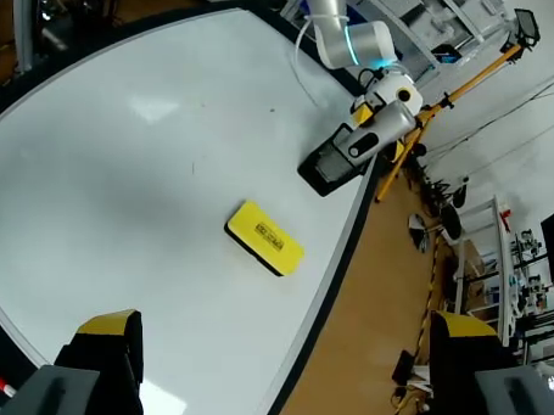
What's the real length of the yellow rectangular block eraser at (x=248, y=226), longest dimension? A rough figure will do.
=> Best guess, 109 mm.
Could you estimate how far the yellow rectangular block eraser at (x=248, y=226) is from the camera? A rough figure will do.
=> It's roughly 330 mm from the lens.
